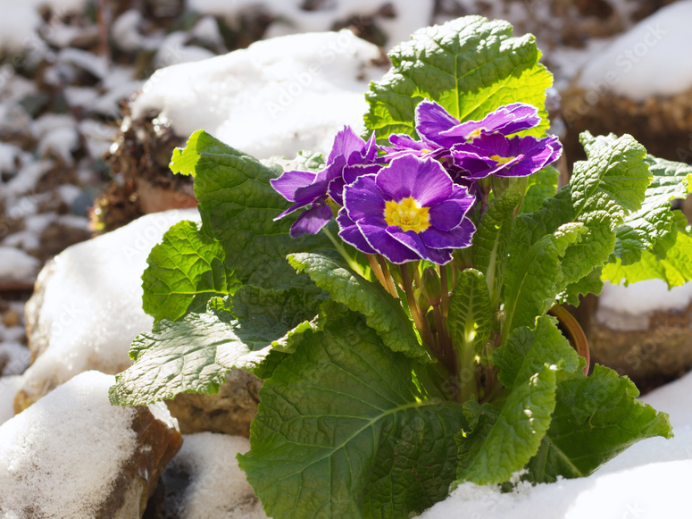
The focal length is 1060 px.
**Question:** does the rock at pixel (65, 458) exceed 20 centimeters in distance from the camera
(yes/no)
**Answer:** Yes.

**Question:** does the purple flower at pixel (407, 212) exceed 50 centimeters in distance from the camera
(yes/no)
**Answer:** No.

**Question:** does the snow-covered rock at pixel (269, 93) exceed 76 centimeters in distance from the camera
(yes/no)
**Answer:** No.

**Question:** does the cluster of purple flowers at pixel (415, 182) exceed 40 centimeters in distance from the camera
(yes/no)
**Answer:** No.

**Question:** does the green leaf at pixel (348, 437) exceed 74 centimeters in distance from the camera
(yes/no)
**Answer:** No.

